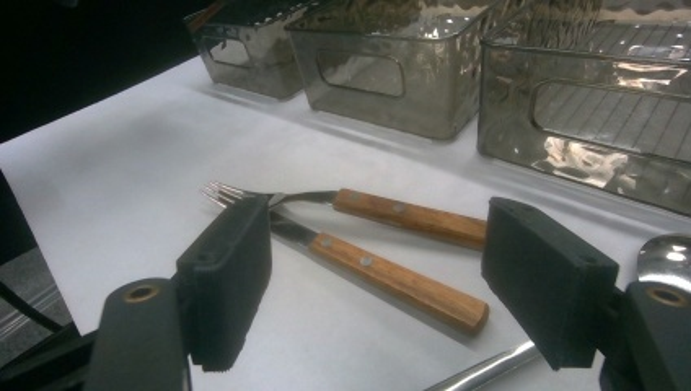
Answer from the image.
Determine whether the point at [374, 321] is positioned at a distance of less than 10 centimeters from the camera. no
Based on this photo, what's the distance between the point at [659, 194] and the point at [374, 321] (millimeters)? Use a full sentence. Measured in 3D, the distance from the point at [659, 194] to the point at [374, 321] is 158 millimeters.
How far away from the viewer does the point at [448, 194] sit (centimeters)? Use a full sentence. The point at [448, 194] is at a depth of 22.3 centimeters.
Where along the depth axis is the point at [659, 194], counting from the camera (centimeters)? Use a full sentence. The camera sees the point at [659, 194] at a depth of 17.8 centimeters.
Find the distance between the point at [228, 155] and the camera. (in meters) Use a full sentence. The point at [228, 155] has a depth from the camera of 0.310 meters.
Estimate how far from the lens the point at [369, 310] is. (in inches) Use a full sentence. From where the picture was taken, the point at [369, 310] is about 6.9 inches away.
